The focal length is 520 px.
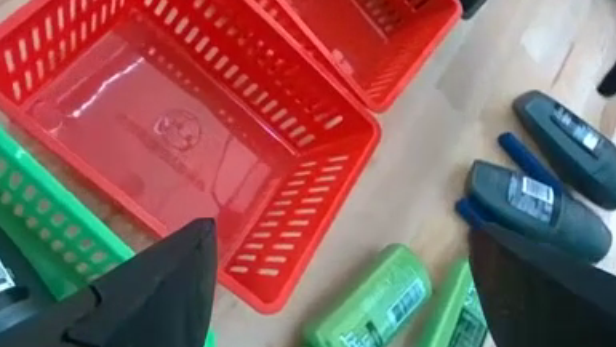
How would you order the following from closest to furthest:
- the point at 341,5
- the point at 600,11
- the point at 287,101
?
1. the point at 287,101
2. the point at 341,5
3. the point at 600,11

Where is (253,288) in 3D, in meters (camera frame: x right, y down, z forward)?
(-0.024, 0.051, 0.231)

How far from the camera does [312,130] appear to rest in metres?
0.28

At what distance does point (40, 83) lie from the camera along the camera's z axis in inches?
9.27

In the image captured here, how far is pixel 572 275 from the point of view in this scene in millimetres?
80

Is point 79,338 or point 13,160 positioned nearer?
point 79,338

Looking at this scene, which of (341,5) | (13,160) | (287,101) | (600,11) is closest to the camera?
(13,160)

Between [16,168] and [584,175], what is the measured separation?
1.259ft

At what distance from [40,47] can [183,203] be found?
97 millimetres

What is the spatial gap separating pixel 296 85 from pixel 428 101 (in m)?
0.14

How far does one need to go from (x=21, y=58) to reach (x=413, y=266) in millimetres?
222

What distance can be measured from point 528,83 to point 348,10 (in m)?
0.18

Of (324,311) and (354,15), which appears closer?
(324,311)

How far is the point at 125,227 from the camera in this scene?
244 mm

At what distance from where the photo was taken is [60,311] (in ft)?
0.22

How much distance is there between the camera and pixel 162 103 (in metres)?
0.27

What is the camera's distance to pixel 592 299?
2.83 inches

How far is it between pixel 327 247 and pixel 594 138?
24.4 cm

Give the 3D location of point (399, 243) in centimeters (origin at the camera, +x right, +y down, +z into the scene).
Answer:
(5.3, 4.1, 30.5)

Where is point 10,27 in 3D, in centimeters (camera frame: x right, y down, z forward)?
(-10.9, -5.3, 18.5)

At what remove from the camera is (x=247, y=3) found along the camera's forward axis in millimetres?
240

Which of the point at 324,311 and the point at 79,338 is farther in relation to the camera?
the point at 324,311

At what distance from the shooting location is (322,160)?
280 millimetres
